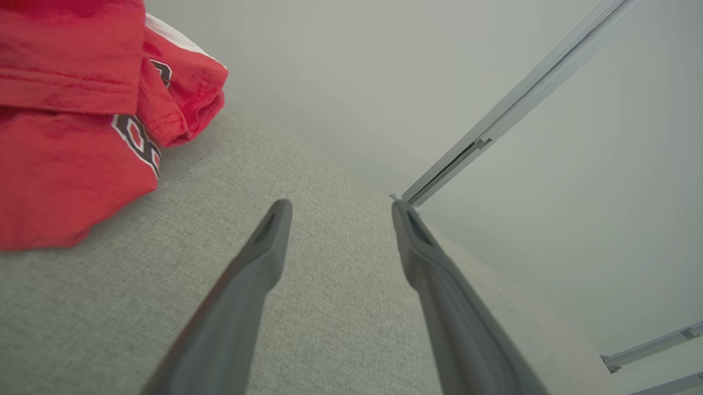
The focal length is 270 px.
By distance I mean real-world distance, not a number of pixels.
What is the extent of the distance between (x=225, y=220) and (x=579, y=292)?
1117 millimetres

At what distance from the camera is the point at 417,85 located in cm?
60.7

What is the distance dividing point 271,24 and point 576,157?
788mm

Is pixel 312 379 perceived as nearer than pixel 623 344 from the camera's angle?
Yes

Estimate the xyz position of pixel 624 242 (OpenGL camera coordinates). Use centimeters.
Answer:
(79.4, -15.2, -73.5)

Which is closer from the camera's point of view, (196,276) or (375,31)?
(196,276)

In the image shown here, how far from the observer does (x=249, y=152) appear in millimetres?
294

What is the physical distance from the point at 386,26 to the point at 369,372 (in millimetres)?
602

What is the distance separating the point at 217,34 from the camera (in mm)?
601

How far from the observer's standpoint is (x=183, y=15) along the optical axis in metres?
0.588

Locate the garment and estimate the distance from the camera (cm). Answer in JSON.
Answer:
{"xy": [72, 126], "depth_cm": 14.0}

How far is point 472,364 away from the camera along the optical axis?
0.053 meters

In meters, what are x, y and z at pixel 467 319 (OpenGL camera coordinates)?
(0.027, -0.030, -0.061)

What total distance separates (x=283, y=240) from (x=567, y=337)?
2.083 ft

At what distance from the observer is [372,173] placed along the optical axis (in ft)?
2.428

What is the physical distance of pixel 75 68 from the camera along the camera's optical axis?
0.134 m

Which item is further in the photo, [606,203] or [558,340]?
[606,203]

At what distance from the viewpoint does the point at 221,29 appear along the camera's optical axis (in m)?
0.595
